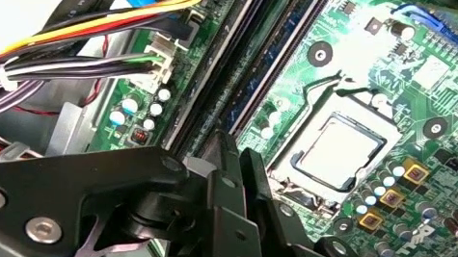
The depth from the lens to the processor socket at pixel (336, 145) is 7.9 inches.
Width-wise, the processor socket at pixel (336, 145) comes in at 2.6 inches.
